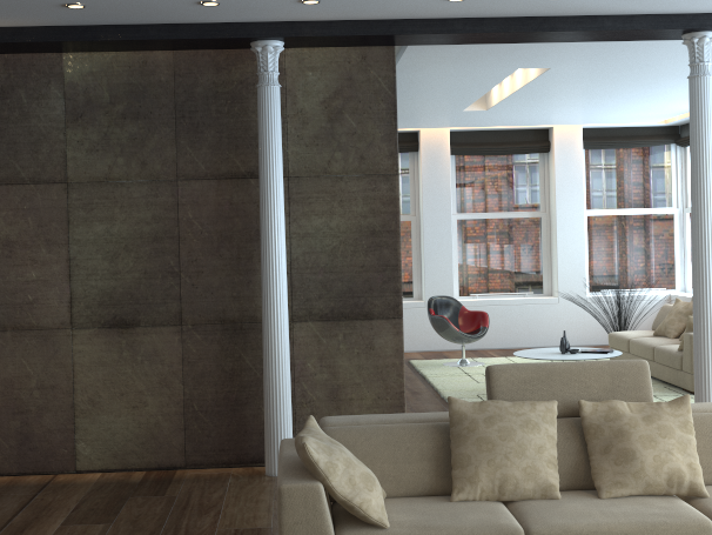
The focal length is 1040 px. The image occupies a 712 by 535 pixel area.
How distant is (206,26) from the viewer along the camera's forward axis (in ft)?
22.1

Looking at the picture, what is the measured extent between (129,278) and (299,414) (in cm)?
151

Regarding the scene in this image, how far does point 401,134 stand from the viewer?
1431cm

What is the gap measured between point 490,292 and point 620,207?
86.2 inches

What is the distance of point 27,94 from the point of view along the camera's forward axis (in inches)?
279

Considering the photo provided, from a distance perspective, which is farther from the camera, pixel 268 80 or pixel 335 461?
pixel 268 80

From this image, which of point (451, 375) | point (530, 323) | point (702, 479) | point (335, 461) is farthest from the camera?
point (530, 323)

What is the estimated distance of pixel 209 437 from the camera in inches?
285

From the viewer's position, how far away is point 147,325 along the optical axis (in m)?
7.19

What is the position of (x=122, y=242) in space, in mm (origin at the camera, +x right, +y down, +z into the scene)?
(-1610, -171, 7163)

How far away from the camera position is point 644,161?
48.0ft

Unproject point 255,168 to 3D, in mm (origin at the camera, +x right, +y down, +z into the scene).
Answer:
(-697, -685, 7204)

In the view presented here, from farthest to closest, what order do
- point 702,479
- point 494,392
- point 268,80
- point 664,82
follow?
point 664,82 → point 268,80 → point 494,392 → point 702,479

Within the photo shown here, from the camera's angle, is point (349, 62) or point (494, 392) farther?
point (349, 62)

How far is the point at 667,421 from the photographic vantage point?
4.80 metres

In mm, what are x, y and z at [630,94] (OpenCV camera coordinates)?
(2897, -1826, 11019)

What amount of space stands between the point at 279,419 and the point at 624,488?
2.87m

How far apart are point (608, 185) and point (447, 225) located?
7.91 feet

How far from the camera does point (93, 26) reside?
669cm

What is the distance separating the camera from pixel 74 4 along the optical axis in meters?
6.07

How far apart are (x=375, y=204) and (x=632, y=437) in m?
3.02

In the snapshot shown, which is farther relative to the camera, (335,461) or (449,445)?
(449,445)

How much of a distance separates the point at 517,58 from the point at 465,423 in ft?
14.8
